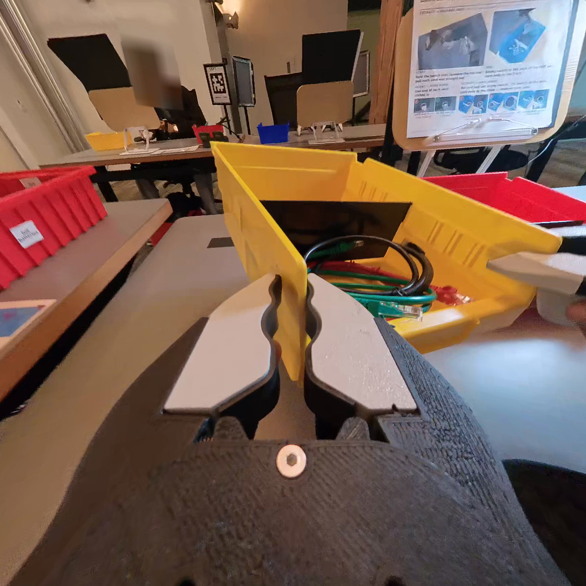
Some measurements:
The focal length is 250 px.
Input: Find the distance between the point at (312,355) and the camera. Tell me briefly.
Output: Somewhere near 7.9 cm.
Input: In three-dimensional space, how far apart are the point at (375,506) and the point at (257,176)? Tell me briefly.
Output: Straight line: 36.0 cm.
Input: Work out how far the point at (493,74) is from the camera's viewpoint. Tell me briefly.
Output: 46.7 cm from the camera.
